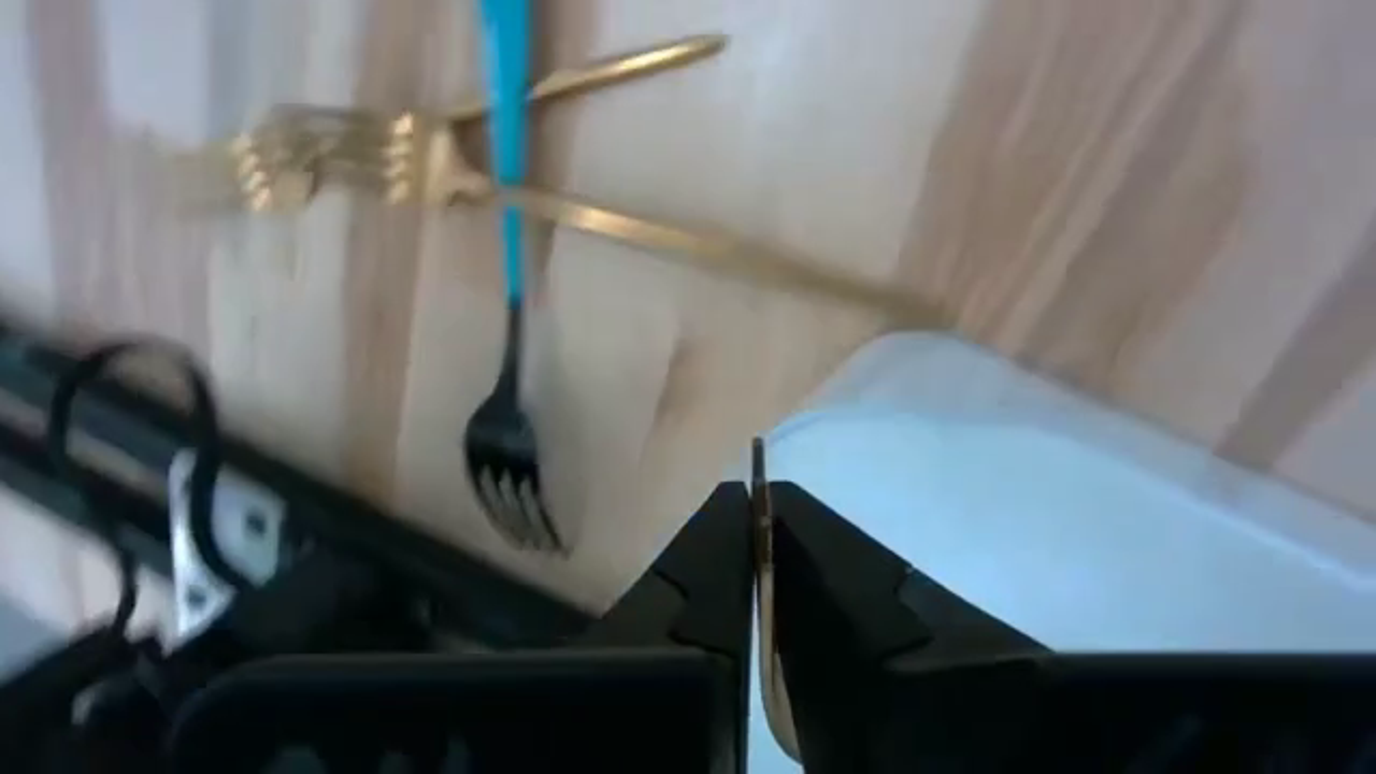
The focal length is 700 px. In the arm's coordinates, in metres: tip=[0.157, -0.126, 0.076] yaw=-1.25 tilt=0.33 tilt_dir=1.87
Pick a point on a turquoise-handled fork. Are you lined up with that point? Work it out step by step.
Turquoise-handled fork: at (504, 441)
Spot straight below the gripper: (838, 363)
Error right in the picture ≈ -0.097 m
Error up in the picture ≈ -0.029 m
Picture right, in the arm's axes = (cos(yaw), sin(yaw)) = (cos(-1.25), sin(-1.25)) = (0.315, -0.949)
Picture up, in the arm's axes = (-sin(yaw), cos(yaw)) = (0.949, 0.315)
Move = error right × picture right + error up × picture up = -0.097 × (0.315, -0.949) + (-0.029) × (0.949, 0.315) = (-0.058, 0.083) m
Target = tip + move = (0.157, -0.126) + (-0.058, 0.083) = (0.099, -0.043) m
Distance to move = √((-0.058)² + 0.083²) = 0.101 m
Lined up (within 0.02 m)? 0.101 ≥ 0.02, so no
